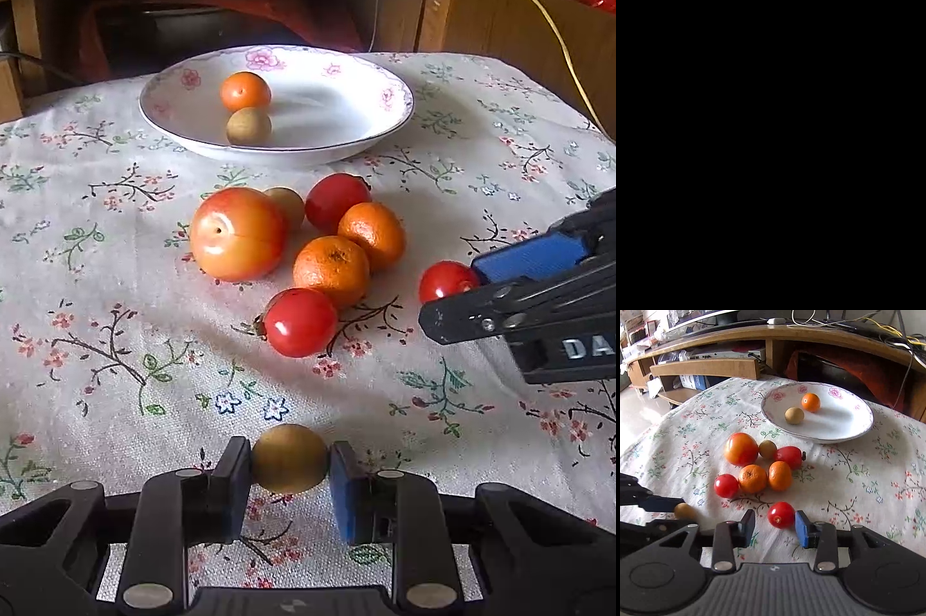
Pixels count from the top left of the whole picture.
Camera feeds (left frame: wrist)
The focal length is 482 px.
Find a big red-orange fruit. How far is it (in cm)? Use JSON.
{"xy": [237, 234], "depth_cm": 19.8}
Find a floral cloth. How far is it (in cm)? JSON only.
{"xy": [36, 359], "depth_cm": 18.8}
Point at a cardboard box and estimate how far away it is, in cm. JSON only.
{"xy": [551, 39], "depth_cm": 42.1}
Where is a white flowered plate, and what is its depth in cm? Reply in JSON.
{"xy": [346, 70], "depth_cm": 33.6}
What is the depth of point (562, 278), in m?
0.12
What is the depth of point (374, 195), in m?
0.27
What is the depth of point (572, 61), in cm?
45.0
